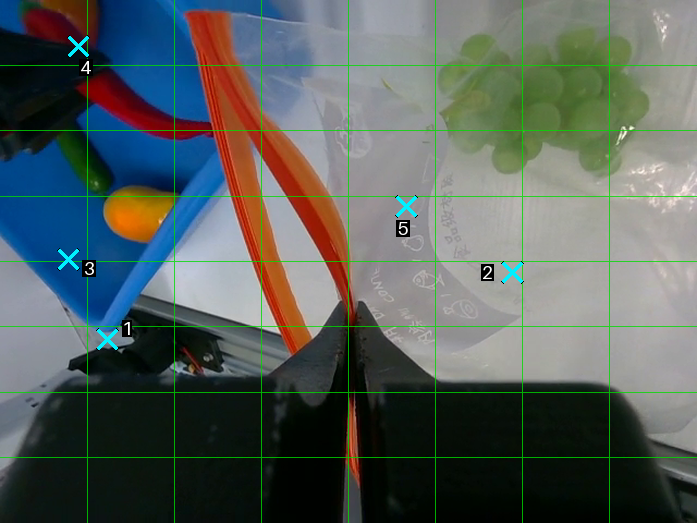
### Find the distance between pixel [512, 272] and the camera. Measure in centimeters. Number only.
33.1

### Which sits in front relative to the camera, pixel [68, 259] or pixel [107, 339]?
pixel [68, 259]

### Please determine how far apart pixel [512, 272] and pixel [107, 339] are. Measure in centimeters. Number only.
74.9

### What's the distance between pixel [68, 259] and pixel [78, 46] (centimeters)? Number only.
22.6

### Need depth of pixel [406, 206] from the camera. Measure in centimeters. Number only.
34.3

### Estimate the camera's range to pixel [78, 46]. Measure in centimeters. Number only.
31.1

